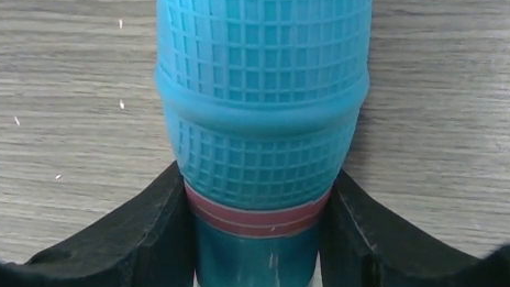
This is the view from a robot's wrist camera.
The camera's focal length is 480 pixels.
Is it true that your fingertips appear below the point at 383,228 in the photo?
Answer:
No.
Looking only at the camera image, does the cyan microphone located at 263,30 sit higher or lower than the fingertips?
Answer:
In the camera image, the cyan microphone located at 263,30 appears higher than the fingertips.
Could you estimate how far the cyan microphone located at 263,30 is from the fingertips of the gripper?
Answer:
Right now, the cyan microphone located at 263,30 is 0.071 m from the gripper tips.
